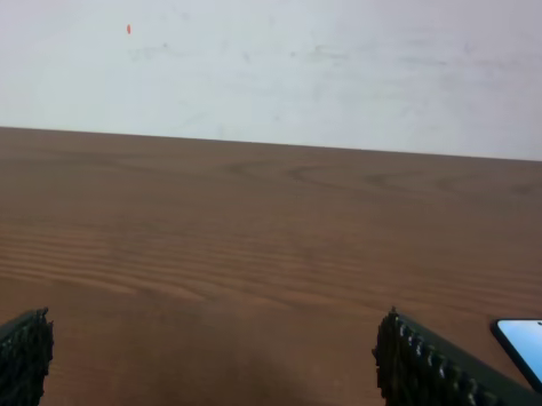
My fingers vs the phone at (x=541, y=342): how far apart, left to right?
Estimate: 9.8 inches to the right.
Give the depth of the phone at (x=541, y=342) relative to the camera.
The depth is 11.1 inches.
In the wrist camera's image, what's the vertical gap between the phone at (x=541, y=342) and the gripper's pointing direction?
That's 5.9 inches down, gripper frame.
